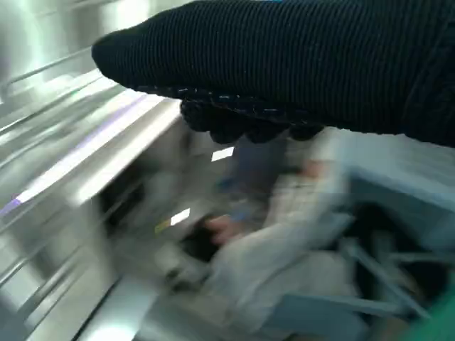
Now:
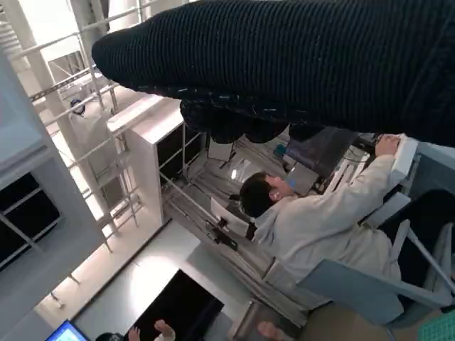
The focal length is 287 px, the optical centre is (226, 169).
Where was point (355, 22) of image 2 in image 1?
on the gripper
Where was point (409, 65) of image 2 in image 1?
on the gripper
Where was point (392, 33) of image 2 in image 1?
on the gripper
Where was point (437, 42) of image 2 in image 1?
on the gripper
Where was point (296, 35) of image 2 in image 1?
on the gripper
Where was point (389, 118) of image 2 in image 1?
on the gripper
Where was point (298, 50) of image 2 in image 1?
on the gripper
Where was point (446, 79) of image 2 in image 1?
on the gripper
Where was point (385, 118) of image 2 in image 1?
on the gripper
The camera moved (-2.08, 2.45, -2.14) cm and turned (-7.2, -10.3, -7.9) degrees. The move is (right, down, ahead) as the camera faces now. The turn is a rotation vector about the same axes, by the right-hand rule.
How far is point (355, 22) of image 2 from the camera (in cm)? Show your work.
Same point in image 1: it moves with the camera, so can't triangulate
Depth by eye ≈ 6.0 cm
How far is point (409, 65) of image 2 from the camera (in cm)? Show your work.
Same point in image 1: it moves with the camera, so can't triangulate
Depth by eye ≈ 5.6 cm
